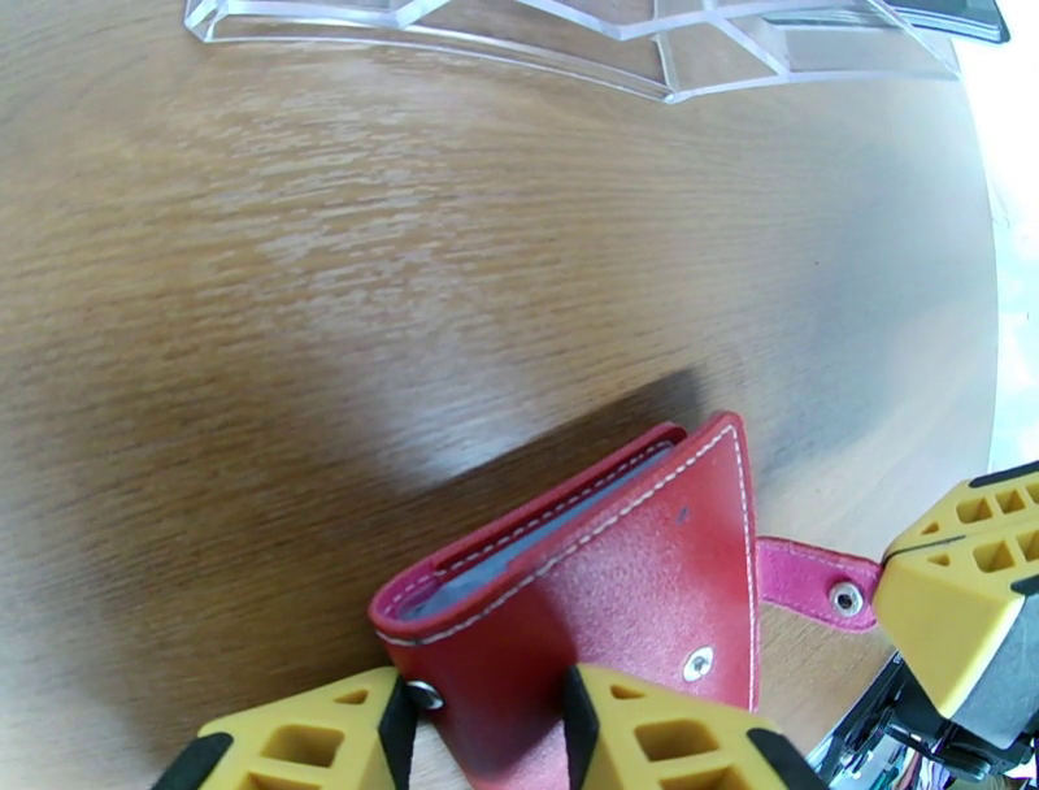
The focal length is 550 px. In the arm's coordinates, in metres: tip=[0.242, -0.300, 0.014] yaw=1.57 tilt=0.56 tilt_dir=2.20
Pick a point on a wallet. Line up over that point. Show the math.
Wallet: pixel (637, 569)
Going straight down, the gripper lands at: (511, 677)
Error right in the image ≈ 0.020 m
Error up in the image ≈ 0.021 m
Image right, in the arm's axes = (cos(yaw), sin(yaw)) = (cos(1.57), sin(1.57)) = (0.001, 1.000)
Image up, in the arm's axes = (-sin(yaw), cos(yaw)) = (-1.000, 0.001)
Move = error right × image right + error up × image up = 0.020 × (0.001, 1.000) + 0.021 × (-1.000, 0.001) = (-0.021, 0.020) m
Target = tip + move = (0.242, -0.300) + (-0.021, 0.020) = (0.221, -0.280) m
Length of the move = √((-0.021)² + 0.020²) = 0.029 m
Lined up before moving (within 0.02 m)? 0.029 ≥ 0.02, so no
